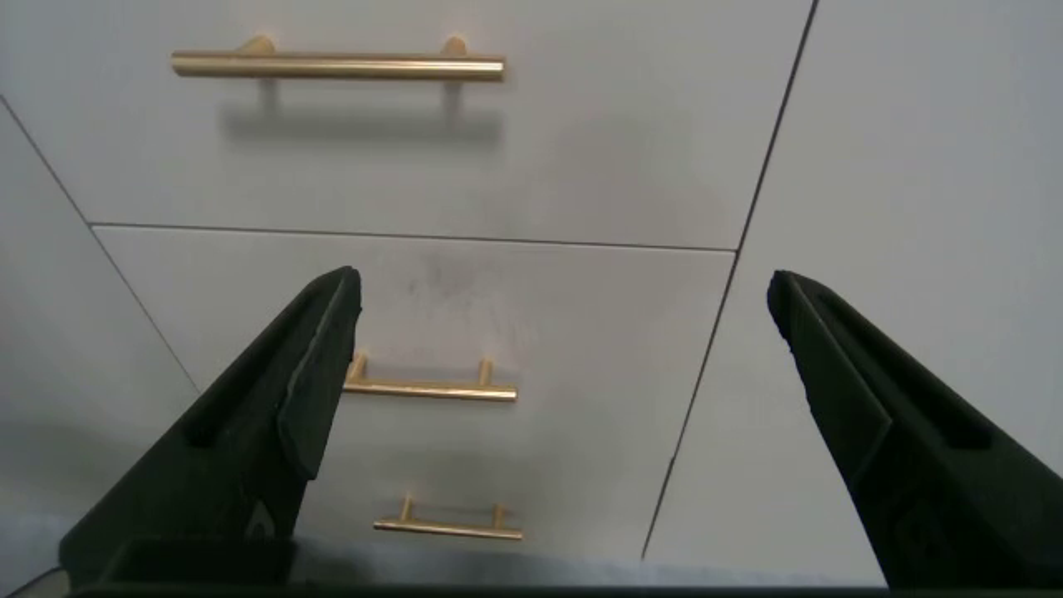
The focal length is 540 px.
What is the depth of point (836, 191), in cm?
25.8
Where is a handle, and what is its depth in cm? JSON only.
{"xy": [253, 60], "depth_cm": 20.8}
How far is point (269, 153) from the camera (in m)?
0.261
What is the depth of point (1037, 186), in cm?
25.1
